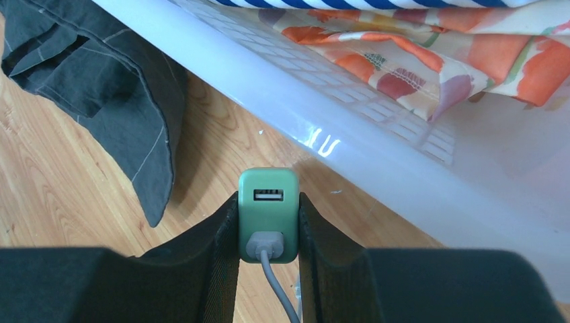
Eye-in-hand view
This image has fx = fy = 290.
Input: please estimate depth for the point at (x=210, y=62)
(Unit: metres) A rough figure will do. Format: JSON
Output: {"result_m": 0.09}
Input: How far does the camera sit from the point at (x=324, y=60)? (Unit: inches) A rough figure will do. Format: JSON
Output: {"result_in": 5}
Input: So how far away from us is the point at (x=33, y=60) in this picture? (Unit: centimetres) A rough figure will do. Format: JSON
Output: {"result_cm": 24}
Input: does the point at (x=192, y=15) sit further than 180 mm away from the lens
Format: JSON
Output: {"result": false}
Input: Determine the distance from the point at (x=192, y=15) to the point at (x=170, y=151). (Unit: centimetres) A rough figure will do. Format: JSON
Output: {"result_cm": 10}
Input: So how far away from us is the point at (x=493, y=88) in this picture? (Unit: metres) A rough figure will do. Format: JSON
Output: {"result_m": 0.10}
